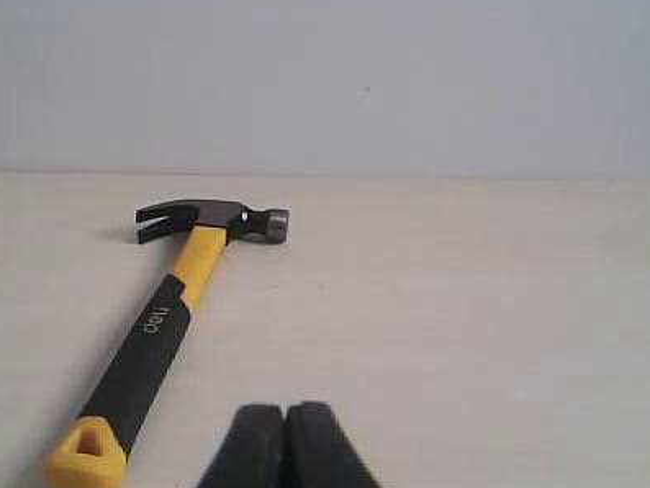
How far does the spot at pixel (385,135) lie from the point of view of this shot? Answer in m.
0.686 meters
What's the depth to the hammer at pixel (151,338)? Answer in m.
0.420 meters
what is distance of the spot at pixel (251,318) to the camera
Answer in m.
0.494 meters
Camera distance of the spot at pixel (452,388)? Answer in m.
0.446 meters
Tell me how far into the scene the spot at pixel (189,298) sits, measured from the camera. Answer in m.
0.474 meters
